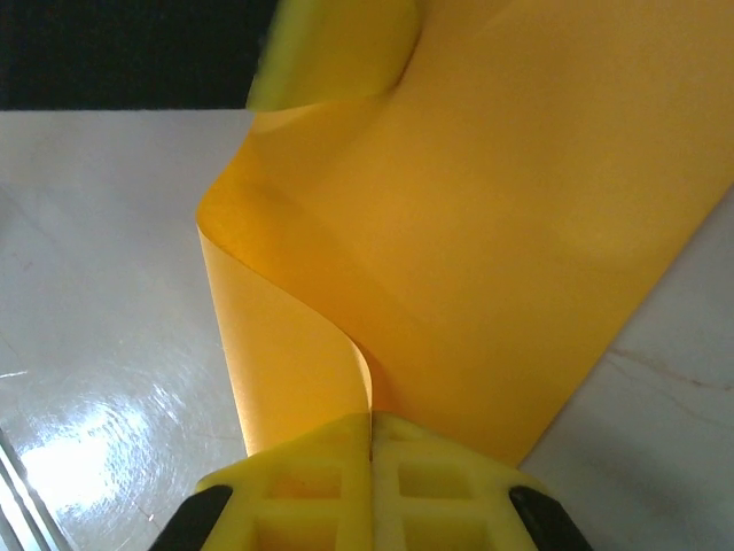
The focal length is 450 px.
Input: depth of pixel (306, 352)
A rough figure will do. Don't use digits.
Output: eleven centimetres
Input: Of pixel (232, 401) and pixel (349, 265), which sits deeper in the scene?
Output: pixel (232, 401)
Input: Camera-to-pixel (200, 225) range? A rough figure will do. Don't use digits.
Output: thirteen centimetres
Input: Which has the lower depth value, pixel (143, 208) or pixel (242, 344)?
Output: pixel (242, 344)
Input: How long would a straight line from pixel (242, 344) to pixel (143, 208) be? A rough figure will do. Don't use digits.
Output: six centimetres
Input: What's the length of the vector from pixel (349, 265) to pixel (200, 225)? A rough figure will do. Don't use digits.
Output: five centimetres
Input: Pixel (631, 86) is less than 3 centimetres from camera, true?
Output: no
